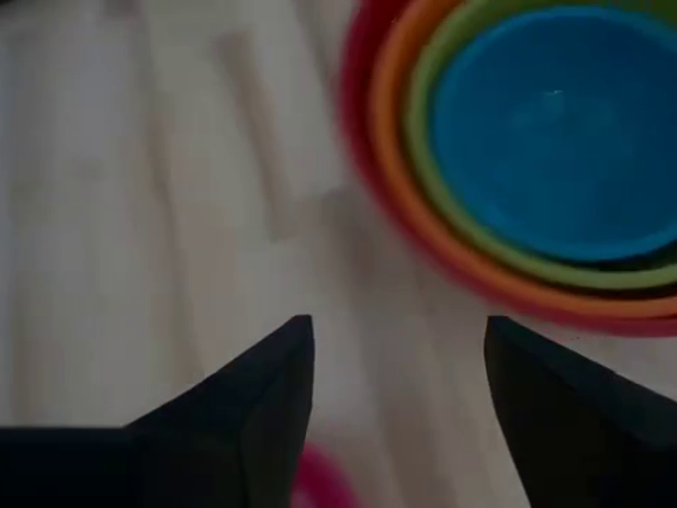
depth at the spot at (209, 196) (millimeters):
359
the spot at (164, 67) depth value (millimeters):
411
the spot at (133, 240) depth from viewpoint (millimeters):
358
camera range to the spot at (107, 123) (millimeters):
400
